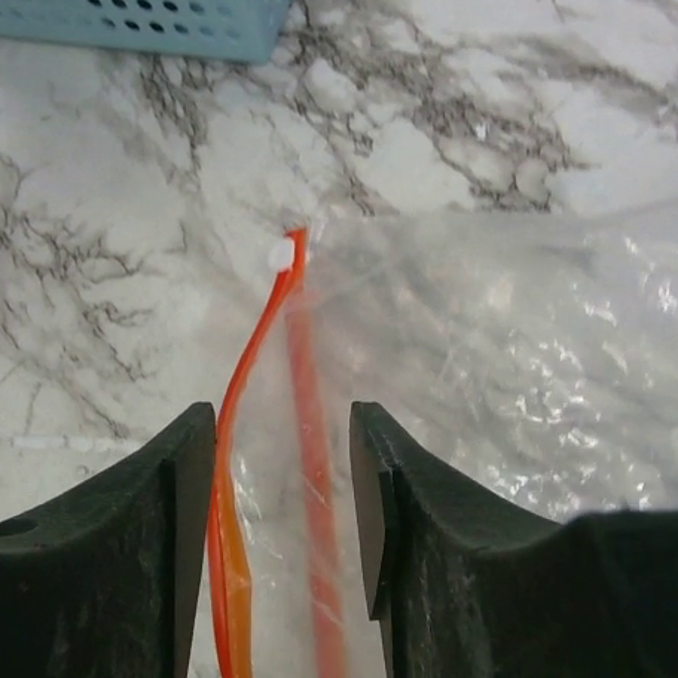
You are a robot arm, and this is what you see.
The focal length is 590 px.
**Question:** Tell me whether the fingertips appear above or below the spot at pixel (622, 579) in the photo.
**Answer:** Above.

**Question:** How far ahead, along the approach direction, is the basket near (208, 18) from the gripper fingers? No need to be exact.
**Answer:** 0.23 metres.

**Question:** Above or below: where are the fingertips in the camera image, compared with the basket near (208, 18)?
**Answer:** Below.

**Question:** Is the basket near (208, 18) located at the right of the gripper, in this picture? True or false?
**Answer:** False.

